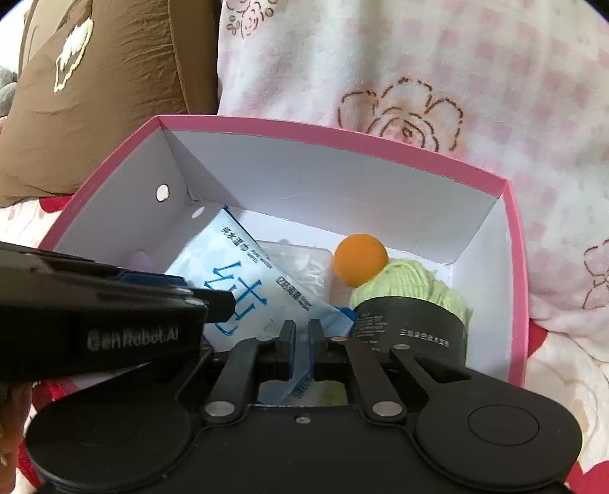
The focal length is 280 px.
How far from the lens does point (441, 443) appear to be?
0.140 feet

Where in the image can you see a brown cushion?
[114, 87]

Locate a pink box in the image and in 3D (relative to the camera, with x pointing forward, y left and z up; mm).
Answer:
(510, 243), at (125, -114, 11)

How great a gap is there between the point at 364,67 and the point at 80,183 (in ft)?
1.249

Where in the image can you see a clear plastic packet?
(301, 262)

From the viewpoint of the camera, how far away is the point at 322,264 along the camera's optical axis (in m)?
0.202

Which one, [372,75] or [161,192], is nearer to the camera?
[372,75]

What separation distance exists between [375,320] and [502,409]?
9.6 cm

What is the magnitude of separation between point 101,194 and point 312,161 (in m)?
0.165

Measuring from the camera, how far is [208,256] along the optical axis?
0.598 feet

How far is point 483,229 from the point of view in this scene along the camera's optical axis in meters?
0.169

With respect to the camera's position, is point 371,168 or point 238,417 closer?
point 238,417

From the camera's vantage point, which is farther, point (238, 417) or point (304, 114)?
point (304, 114)

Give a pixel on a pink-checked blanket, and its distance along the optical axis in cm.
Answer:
(419, 68), 14.8 cm

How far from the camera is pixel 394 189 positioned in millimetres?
183

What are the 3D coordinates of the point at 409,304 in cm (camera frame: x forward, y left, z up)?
(13.9, -5.5, -2.1)

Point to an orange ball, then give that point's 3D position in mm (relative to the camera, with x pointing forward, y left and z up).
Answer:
(360, 262), at (186, -38, 0)

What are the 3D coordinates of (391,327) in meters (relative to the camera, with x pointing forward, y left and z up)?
(0.135, -0.044, -0.032)

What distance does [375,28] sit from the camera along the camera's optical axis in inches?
5.40

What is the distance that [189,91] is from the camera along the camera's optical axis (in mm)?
234

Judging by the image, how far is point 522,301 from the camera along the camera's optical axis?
101 mm

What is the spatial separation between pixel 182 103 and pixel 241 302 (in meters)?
0.218
